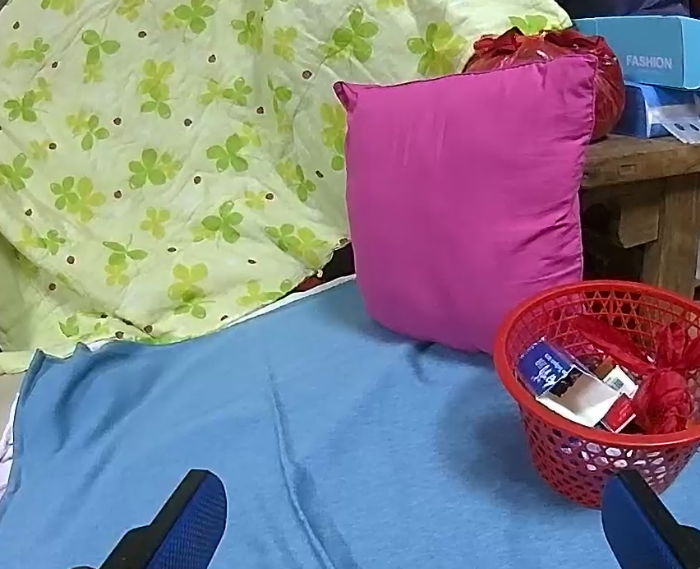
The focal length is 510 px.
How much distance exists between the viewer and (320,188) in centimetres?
109.7

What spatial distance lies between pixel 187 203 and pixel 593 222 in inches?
34.60

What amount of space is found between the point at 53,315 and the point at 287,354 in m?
0.707

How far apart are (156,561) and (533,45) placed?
67.4 cm

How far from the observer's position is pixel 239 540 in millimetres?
466

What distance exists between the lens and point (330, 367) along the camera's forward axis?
0.724 m

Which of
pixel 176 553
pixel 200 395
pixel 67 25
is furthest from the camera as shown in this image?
pixel 67 25

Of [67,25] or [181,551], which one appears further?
[67,25]

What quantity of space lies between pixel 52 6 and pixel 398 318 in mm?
1155

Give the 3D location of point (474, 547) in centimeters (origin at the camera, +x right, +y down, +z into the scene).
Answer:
(10.7, 23.3, 39.7)

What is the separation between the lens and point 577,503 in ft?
1.335

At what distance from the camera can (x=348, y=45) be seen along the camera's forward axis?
0.849 meters

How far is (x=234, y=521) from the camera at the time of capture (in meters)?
0.492

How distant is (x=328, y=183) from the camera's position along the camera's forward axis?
3.501 feet

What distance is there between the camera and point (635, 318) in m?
0.485

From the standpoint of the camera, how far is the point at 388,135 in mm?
631

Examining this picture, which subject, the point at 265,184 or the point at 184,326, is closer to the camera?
the point at 184,326

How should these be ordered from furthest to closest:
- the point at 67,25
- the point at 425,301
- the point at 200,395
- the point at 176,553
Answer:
the point at 67,25 > the point at 200,395 > the point at 425,301 > the point at 176,553

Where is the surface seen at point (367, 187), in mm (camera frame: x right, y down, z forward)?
(22, -130, 674)

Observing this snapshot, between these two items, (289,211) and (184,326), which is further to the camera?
(289,211)

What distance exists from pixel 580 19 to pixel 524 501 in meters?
0.750

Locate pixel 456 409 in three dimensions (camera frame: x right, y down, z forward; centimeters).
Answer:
(12.5, 14.8, 57.5)

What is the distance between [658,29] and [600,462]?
1.978ft
